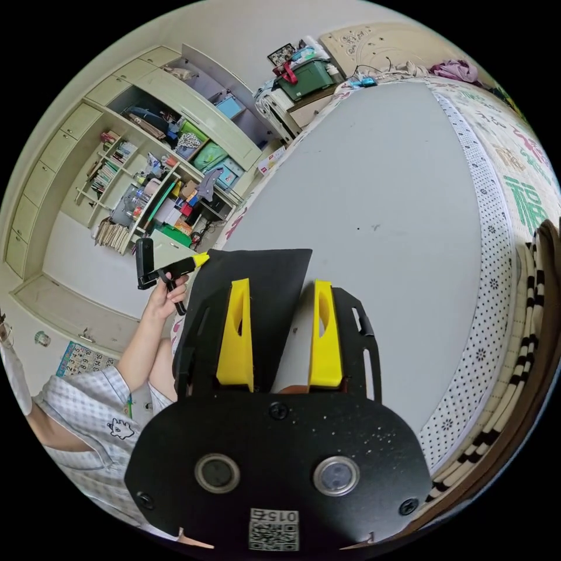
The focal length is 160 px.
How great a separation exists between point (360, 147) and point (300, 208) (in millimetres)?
229

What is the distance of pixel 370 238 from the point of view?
18.9 centimetres

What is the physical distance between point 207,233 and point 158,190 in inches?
44.70

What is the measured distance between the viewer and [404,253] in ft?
0.516

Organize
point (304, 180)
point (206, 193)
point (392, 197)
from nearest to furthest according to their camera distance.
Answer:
point (392, 197) → point (304, 180) → point (206, 193)

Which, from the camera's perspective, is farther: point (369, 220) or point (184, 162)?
point (184, 162)

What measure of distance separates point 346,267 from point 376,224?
0.251 ft

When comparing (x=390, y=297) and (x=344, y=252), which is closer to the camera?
(x=390, y=297)

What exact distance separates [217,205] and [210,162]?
0.727m

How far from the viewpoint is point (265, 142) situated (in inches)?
96.99

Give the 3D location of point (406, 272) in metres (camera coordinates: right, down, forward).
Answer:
(0.142, -0.013, 0.150)

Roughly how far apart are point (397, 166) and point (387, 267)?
21.0 cm

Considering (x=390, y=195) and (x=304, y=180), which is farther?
(x=304, y=180)

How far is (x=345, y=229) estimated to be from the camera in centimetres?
21.8

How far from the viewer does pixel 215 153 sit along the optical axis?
1.877 m

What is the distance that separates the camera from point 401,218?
17.2cm

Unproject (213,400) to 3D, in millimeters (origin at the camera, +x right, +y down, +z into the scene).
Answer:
(-23, 40, 47)

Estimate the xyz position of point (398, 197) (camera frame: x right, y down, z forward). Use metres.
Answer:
(0.176, -0.126, 0.184)

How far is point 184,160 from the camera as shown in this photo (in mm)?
1629

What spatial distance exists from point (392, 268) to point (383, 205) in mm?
104

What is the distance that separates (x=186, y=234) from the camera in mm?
2295

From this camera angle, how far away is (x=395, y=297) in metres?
0.149

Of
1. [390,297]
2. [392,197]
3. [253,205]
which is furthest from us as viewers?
[253,205]
